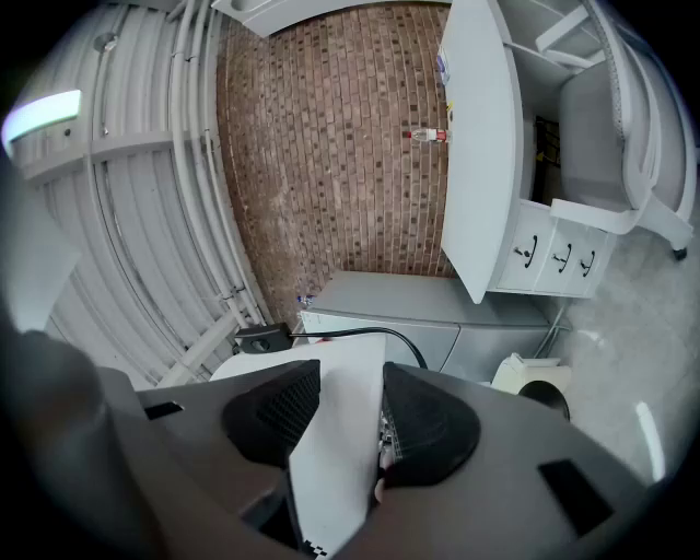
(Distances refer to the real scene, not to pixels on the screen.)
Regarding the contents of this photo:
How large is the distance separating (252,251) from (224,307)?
771 millimetres

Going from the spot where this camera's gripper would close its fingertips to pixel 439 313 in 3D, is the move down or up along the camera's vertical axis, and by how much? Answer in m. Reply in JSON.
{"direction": "down", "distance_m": 0.120}

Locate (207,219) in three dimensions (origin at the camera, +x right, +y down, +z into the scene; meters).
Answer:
(-1.228, -0.516, 1.102)

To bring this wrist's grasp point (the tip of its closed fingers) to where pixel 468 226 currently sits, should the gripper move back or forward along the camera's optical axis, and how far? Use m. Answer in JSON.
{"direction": "forward", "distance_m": 0.435}

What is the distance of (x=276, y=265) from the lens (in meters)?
1.51

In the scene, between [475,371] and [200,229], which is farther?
[200,229]

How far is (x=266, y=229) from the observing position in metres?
1.33

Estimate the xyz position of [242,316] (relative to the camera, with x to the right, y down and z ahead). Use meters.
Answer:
(-1.079, 0.368, 1.447)

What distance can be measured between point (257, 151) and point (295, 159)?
0.37 metres

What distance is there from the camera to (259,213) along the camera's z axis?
1.27 metres

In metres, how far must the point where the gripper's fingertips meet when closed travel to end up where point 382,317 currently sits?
0.72

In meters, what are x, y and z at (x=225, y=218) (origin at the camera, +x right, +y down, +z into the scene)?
(-1.092, -0.536, 1.191)

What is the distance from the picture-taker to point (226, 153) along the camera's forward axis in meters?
1.03

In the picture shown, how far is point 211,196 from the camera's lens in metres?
1.06

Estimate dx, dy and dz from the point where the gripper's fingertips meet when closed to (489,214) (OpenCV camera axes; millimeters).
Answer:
(424, -248, 287)

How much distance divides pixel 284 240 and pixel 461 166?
1.31 m

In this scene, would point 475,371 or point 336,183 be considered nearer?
point 475,371

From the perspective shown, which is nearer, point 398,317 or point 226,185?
point 398,317

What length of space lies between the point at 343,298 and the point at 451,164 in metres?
0.93

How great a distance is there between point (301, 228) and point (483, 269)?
121.3 centimetres

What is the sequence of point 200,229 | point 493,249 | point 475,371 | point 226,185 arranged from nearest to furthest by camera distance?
point 493,249
point 475,371
point 200,229
point 226,185

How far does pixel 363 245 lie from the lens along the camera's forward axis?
47.50 inches

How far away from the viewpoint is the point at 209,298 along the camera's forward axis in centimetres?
141.7

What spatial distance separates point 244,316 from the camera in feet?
5.21

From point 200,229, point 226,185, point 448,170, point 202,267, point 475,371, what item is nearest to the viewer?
point 448,170

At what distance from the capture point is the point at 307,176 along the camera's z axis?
1037 mm

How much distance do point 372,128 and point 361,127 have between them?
69 millimetres
